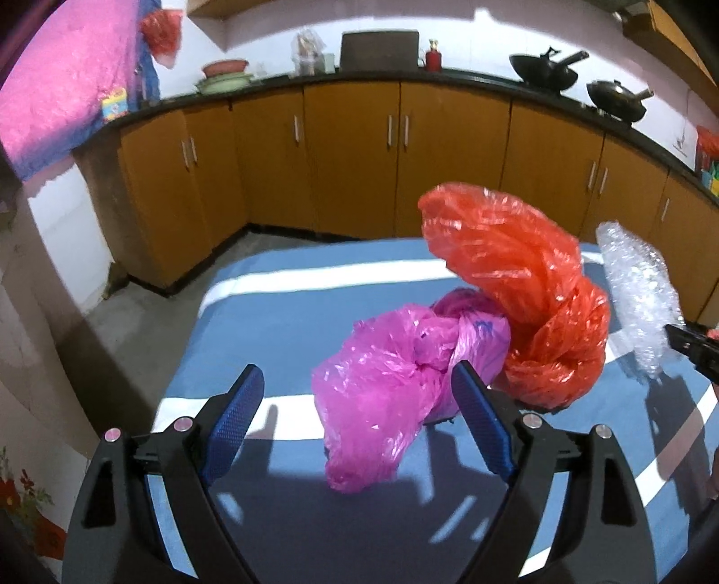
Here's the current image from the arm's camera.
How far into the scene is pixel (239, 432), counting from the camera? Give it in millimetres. Roughly 87 millimetres.
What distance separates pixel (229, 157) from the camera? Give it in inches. Roughly 41.9 inches.
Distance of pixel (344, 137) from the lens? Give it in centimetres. Roughly 93.0 centimetres.
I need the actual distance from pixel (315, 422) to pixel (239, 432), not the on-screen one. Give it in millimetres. Roughly 69 millimetres.
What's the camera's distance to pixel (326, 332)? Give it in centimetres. Roughly 20.3 centimetres.
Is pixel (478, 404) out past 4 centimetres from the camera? Yes.
